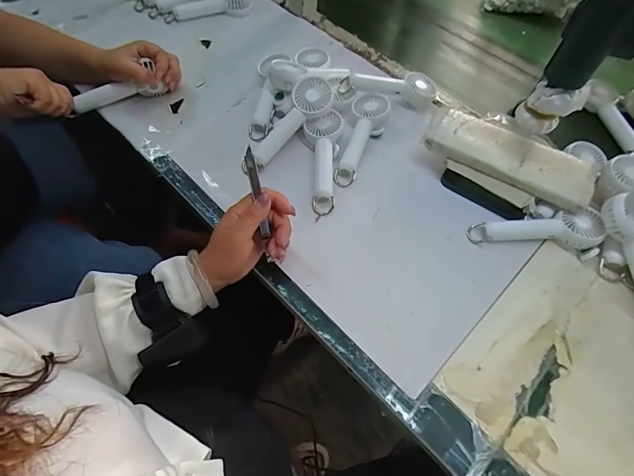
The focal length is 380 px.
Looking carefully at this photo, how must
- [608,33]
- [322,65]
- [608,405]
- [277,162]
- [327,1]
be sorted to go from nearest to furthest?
[608,33], [608,405], [277,162], [322,65], [327,1]

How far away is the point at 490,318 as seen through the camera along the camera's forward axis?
0.435 m

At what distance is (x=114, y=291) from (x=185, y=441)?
16.1 cm

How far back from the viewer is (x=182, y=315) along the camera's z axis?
41.0 cm

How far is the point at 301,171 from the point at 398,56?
67.4cm

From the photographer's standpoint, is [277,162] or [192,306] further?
[277,162]

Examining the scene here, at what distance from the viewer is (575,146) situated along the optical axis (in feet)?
1.733

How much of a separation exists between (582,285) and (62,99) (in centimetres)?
68.3

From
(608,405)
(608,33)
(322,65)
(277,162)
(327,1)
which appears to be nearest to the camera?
(608,33)

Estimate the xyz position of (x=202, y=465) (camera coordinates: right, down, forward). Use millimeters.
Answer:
(-99, 196, 333)

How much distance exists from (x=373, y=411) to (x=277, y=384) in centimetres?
27.3

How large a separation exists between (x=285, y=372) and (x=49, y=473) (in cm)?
91.6

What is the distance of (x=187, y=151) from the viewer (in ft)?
1.787

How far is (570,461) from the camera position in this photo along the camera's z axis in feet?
1.201

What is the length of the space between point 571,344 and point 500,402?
0.111m

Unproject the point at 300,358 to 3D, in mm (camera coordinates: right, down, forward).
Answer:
(-47, 345, 1091)

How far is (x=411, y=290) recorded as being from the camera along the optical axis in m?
0.452

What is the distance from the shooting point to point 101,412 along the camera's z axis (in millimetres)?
257

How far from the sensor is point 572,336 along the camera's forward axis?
425 millimetres

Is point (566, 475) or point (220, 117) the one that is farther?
point (220, 117)

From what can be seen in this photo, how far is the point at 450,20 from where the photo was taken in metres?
0.931

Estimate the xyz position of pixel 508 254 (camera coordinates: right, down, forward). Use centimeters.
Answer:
(24.4, 2.1, 48.1)

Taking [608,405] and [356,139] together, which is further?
[356,139]
